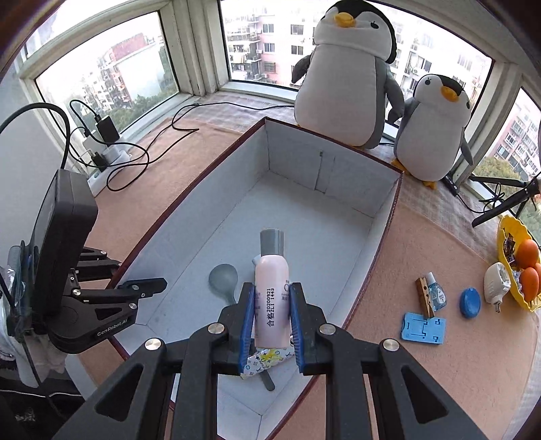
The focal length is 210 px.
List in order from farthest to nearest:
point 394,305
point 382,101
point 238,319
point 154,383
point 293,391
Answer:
point 382,101
point 394,305
point 293,391
point 238,319
point 154,383

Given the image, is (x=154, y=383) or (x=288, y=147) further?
(x=288, y=147)

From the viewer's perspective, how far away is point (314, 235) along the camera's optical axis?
0.907ft

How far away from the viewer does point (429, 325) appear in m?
0.201

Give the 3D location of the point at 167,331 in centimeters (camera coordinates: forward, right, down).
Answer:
(21.9, -13.0, 12.1)

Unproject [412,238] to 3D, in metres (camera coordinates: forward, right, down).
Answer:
(0.268, 0.217, 0.005)

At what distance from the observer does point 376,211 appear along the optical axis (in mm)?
271

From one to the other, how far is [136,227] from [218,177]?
184 mm

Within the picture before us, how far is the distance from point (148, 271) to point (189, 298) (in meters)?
0.068

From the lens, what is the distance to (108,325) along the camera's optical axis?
0.109m

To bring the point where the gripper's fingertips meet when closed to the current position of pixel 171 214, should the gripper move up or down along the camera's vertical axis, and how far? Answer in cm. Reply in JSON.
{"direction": "up", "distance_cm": 5.7}

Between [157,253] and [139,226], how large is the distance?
144 millimetres

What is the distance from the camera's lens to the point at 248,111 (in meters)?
0.441

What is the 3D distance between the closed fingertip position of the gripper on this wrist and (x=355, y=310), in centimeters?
6.2

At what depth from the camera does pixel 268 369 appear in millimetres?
199

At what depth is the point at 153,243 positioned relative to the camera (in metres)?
0.182

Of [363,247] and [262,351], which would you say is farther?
[363,247]

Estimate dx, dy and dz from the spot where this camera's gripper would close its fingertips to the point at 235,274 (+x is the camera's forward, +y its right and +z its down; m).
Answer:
(0.123, -0.045, 0.012)

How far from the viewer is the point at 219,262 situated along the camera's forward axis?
26.2 cm

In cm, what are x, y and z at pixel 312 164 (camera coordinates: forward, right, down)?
(27.3, 5.7, -9.7)

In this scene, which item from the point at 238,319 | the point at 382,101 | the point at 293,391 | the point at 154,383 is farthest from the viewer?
the point at 382,101

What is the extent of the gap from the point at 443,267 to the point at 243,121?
0.484 metres

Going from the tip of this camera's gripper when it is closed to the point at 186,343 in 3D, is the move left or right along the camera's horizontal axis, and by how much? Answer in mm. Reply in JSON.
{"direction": "left", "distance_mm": 35}

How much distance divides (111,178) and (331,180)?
17.94 inches

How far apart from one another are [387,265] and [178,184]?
13.98 inches

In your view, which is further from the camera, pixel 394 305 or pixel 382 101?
pixel 382 101

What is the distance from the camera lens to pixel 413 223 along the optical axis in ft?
0.919
